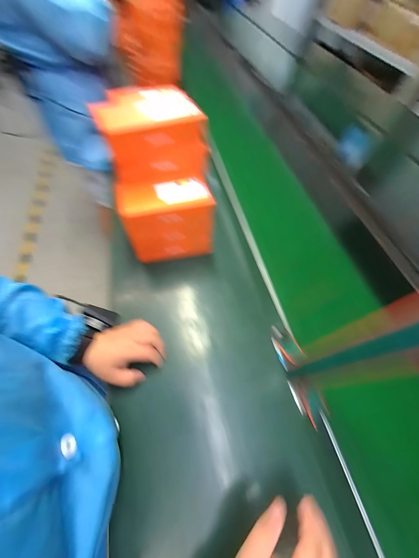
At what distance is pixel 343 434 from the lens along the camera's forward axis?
61.5 centimetres

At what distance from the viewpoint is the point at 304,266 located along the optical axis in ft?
2.550

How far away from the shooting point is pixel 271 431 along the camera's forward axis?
15.75 inches

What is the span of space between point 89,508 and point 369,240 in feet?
2.894

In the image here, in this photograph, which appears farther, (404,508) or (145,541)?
(404,508)

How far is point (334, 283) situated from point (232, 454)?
62.2cm

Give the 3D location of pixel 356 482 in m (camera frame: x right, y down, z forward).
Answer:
(0.359, 0.498, 0.527)

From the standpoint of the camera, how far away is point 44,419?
0.802 feet

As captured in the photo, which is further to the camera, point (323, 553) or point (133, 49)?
point (133, 49)

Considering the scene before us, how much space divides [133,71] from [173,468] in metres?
1.579

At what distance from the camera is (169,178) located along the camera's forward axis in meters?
0.479

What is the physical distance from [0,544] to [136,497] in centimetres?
24.0

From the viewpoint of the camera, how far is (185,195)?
1.632 ft

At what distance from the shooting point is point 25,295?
373 millimetres

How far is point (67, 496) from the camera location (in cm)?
23.6

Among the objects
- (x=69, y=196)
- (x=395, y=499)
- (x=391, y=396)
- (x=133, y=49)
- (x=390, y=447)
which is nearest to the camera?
(x=395, y=499)

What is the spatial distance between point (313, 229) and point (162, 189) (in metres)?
0.511

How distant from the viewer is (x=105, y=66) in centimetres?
63.7

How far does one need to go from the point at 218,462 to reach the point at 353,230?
74.2 centimetres

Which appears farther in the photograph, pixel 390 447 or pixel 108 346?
pixel 390 447

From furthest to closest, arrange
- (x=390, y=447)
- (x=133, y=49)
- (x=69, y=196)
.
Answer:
(x=69, y=196) > (x=133, y=49) > (x=390, y=447)

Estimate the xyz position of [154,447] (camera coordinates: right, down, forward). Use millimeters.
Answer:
(-97, 297, 380)

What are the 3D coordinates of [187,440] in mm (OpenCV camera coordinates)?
(-40, 294, 392)
